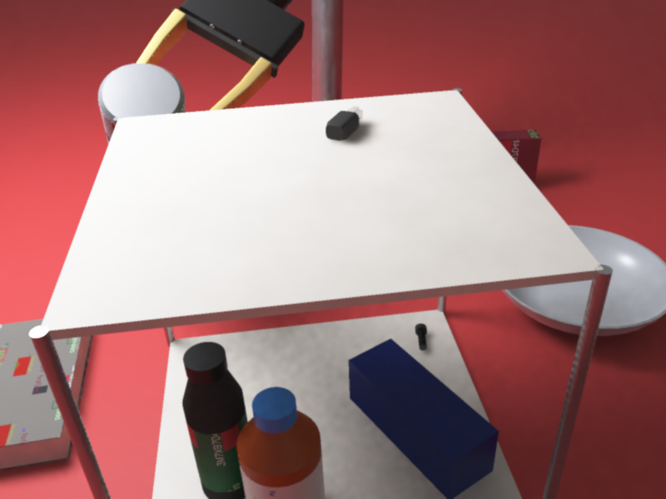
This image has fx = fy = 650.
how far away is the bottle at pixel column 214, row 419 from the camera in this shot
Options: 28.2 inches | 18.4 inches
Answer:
18.4 inches
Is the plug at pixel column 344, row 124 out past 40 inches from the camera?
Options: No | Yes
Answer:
No
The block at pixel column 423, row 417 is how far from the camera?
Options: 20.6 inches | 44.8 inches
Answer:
20.6 inches
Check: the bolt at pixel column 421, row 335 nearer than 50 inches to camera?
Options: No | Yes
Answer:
Yes
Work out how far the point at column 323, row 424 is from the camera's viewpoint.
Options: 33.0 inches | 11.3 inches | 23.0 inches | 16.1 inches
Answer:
23.0 inches
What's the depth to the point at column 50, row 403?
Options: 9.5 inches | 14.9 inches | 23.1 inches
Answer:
23.1 inches
